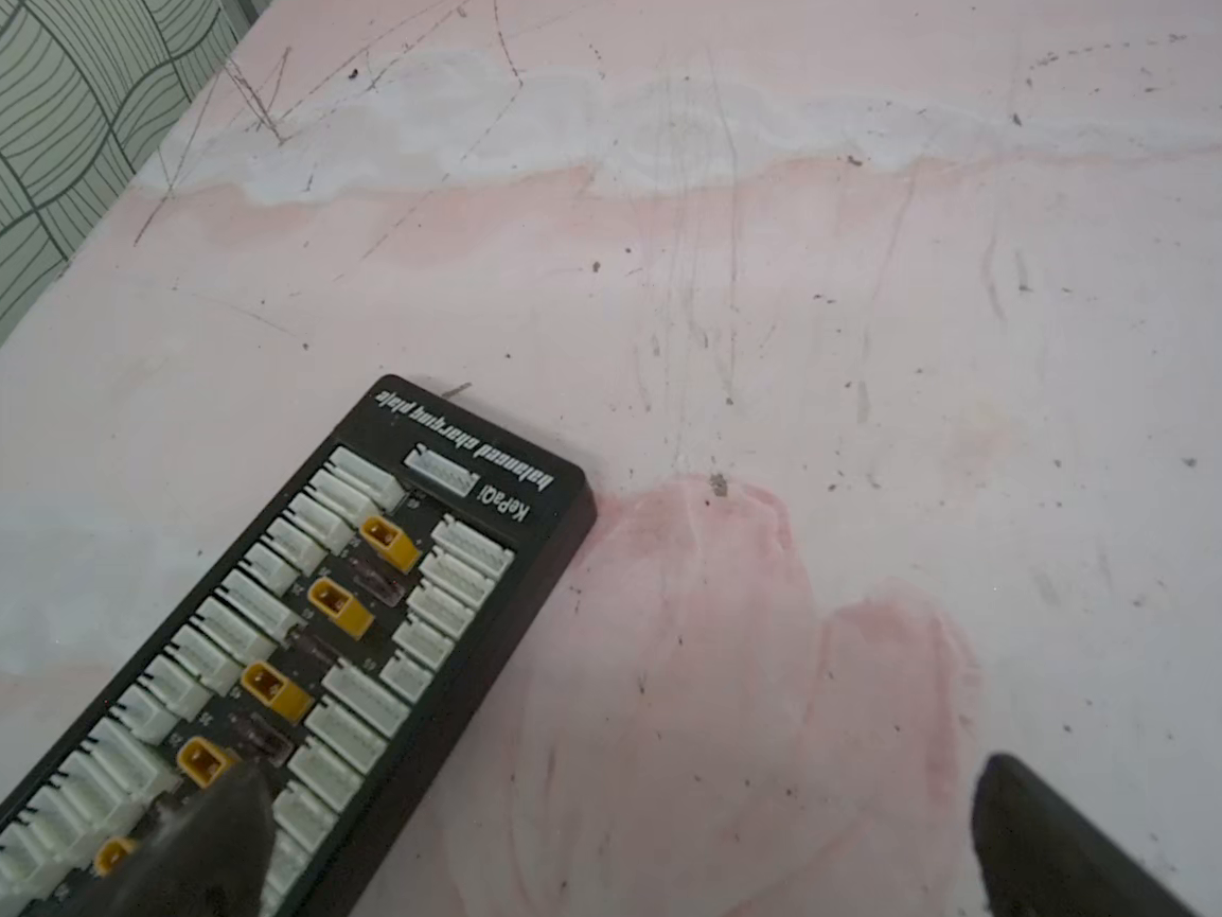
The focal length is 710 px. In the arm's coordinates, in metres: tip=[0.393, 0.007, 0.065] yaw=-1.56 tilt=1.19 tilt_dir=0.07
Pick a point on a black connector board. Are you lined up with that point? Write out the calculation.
Black connector board: pixel (322, 664)
Going straight down, the gripper lands at: (662, 873)
Gap right in the image ≈ -0.068 m
Gap up in the image ≈ 0.034 m
Image right, in the arm's axes = (cos(yaw), sin(yaw)) = (cos(-1.56), sin(-1.56)) = (0.011, -1.000)
Image up, in the arm's axes = (-sin(yaw), cos(yaw)) = (1.000, 0.011)
Move = gap right × image right + gap up × image up = -0.068 × (0.011, -1.000) + 0.034 × (1.000, 0.011) = (0.033, 0.068) m
Target = tip + move = (0.393, 0.007) + (0.033, 0.068) = (0.426, 0.075) m
Distance to move = √(0.033² + 0.068²) = 0.076 m
Lined up (within 0.02 m)? 0.076 ≥ 0.02, so no
